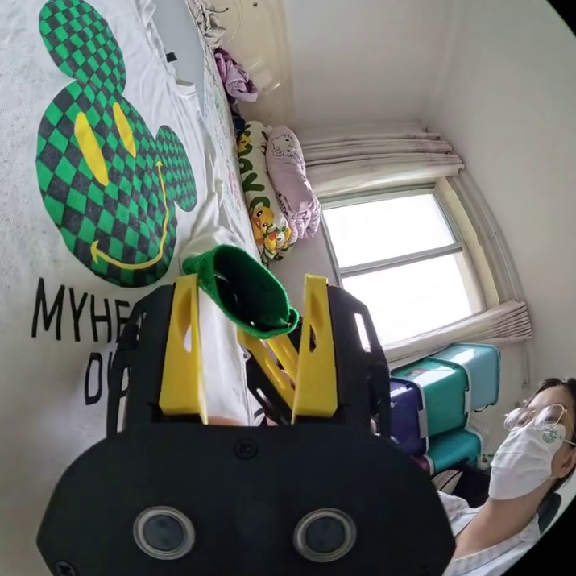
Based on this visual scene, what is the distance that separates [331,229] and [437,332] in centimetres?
132.0

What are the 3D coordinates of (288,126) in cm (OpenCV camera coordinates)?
(5.3, -167.5, 198.4)

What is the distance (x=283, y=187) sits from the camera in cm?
128.3

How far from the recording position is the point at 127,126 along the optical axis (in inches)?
5.45

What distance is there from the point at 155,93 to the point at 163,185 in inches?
5.69

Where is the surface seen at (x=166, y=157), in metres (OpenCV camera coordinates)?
(-0.146, -0.161, 0.220)

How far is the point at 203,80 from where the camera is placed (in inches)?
21.90

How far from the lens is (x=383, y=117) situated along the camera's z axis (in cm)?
206.8

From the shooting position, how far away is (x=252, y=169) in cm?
127.1

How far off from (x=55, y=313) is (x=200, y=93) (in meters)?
0.73

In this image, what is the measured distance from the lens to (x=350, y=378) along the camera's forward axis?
2.93 inches

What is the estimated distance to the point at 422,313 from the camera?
6.262 ft

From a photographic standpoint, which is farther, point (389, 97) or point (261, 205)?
point (389, 97)

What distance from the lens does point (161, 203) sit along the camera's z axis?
0.20 meters

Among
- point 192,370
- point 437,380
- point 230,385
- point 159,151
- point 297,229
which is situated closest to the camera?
point 192,370

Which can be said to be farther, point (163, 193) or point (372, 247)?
point (372, 247)

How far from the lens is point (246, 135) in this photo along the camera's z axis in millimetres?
1359

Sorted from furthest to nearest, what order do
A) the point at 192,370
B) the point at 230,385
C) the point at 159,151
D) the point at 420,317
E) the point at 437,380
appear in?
the point at 420,317
the point at 437,380
the point at 230,385
the point at 159,151
the point at 192,370

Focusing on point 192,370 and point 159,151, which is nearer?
point 192,370

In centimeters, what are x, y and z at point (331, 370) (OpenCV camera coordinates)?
(1.6, 2.9, 7.6)

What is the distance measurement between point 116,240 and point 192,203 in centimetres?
18.9

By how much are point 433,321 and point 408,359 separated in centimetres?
65.3

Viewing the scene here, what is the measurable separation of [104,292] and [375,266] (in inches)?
84.12
